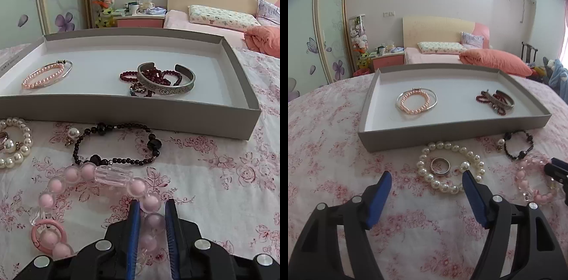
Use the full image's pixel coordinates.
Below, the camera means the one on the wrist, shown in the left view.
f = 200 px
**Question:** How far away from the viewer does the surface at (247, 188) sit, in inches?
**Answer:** 5.2 inches

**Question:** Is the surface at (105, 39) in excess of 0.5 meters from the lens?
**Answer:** No

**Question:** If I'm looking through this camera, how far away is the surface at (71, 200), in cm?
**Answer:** 13.2 centimeters

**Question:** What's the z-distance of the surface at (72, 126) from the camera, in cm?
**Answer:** 18.4 centimeters

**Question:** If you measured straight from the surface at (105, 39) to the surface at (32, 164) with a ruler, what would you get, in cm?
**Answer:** 25.1 centimeters

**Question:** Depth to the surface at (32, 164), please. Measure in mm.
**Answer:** 155 millimeters

